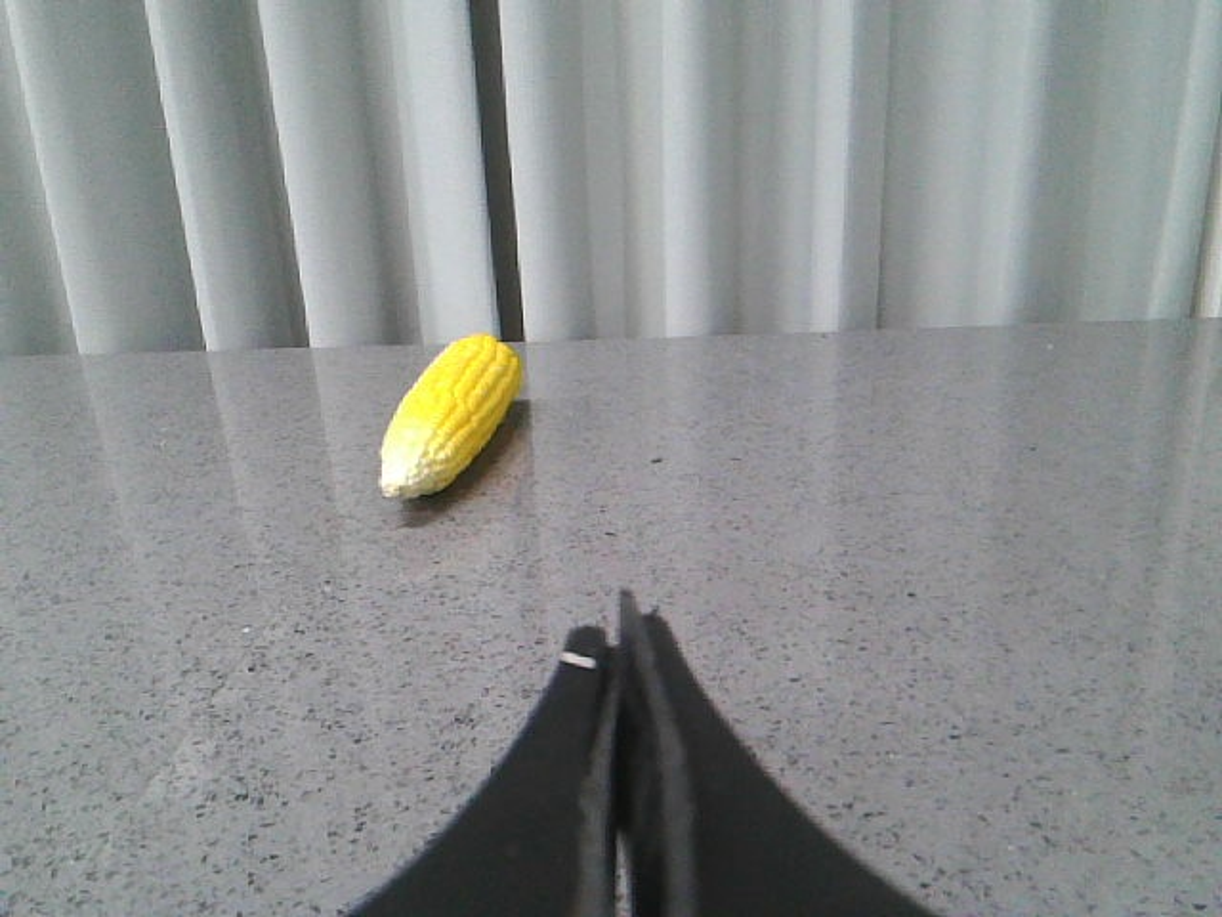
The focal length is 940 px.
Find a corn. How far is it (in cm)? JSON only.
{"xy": [447, 415], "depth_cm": 45.6}
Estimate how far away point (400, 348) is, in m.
0.749
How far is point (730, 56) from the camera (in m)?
0.673
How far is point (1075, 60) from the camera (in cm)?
66.8
